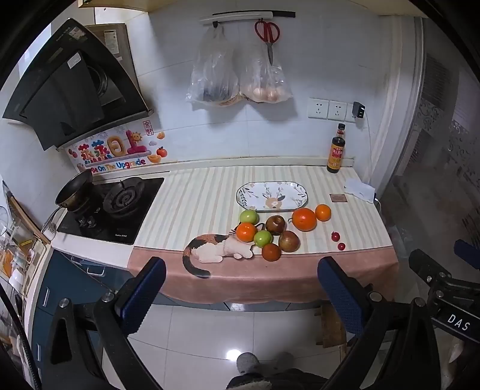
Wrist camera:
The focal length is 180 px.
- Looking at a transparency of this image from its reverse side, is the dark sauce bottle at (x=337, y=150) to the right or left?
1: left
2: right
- 1
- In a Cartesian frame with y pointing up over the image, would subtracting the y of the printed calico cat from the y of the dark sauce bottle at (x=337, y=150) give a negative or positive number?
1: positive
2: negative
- 1
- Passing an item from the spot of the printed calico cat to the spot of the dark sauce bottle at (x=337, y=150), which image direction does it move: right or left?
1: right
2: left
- 1
